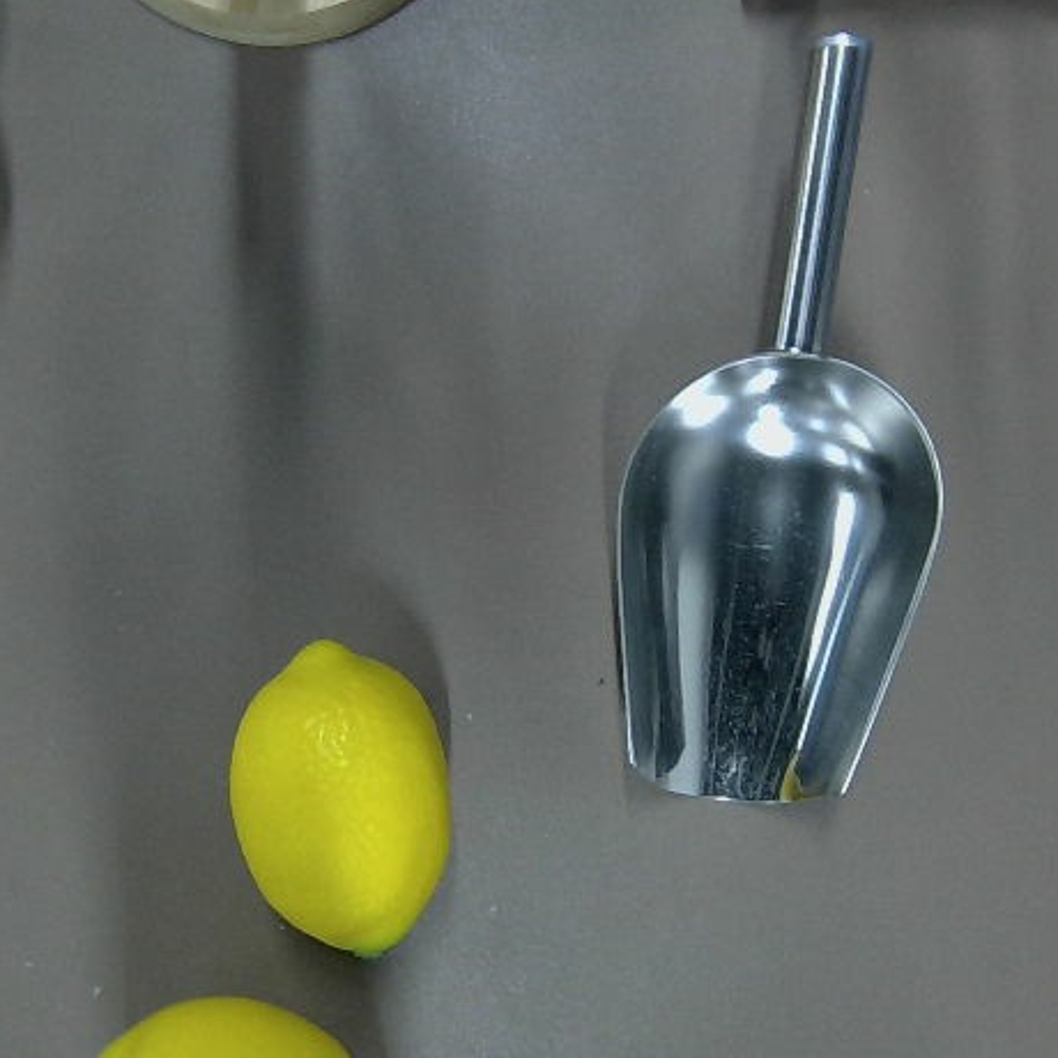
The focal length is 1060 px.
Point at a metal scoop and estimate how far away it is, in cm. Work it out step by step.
Position in the image: (778, 511)
Edges: (686, 387), (937, 471)
Apparent size = sqrt((937 - 686)**2 + (471 - 387)**2) = 265 px
True size ~ 7.9 cm
Distance = focal length * true size / apparent size = 1060 * 7.9 / 265 = 31.6 cm
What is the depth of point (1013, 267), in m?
0.362
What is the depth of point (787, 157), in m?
0.365
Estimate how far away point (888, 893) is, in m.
0.354
